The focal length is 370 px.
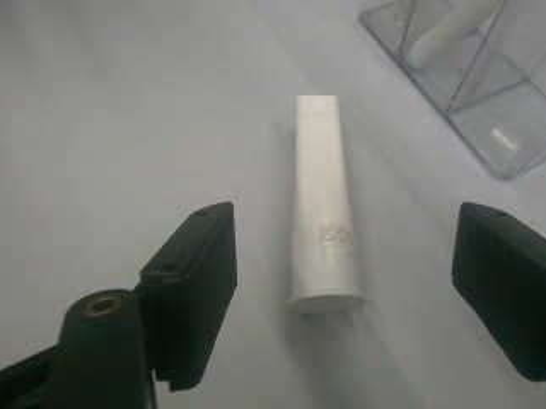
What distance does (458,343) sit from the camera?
0.429 ft

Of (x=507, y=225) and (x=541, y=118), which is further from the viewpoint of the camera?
(x=541, y=118)

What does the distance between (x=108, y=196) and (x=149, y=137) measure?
3.3 cm

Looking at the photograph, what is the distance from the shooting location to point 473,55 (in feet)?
0.47

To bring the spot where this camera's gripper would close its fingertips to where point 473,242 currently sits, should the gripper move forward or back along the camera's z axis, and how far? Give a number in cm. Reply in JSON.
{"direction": "back", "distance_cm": 2.6}

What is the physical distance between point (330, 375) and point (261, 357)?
0.03 m

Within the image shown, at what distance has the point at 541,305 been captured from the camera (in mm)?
63

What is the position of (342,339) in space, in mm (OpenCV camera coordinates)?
(25, 49, 133)

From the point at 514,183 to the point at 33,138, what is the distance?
0.723ft

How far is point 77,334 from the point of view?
6.0cm

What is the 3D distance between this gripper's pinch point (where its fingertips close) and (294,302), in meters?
0.03

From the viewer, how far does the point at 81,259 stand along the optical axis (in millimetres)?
151

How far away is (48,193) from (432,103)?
181 mm

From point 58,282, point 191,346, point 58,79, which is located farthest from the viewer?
point 58,79

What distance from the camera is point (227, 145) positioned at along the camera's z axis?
17.4cm

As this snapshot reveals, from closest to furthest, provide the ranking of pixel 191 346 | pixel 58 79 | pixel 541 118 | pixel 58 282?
pixel 191 346
pixel 58 282
pixel 541 118
pixel 58 79

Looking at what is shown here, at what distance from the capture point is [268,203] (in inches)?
6.27

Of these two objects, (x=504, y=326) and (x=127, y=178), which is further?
(x=127, y=178)

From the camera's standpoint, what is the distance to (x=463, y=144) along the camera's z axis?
17.0cm

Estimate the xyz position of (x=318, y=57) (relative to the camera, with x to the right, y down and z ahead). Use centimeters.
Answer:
(2.5, -7.9, 19.8)

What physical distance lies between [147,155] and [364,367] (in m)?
0.13

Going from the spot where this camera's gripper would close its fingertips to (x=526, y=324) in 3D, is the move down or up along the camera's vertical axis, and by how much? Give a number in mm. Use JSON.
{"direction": "down", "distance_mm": 17}

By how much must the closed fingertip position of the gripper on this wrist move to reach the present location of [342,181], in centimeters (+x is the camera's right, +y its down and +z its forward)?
(0.8, -1.5, 2.8)

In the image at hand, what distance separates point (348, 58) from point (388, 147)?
60mm

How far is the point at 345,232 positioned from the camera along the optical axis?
12.9cm

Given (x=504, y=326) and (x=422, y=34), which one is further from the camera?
(x=422, y=34)

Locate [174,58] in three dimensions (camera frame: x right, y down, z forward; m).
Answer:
(-0.051, -0.077, 0.199)
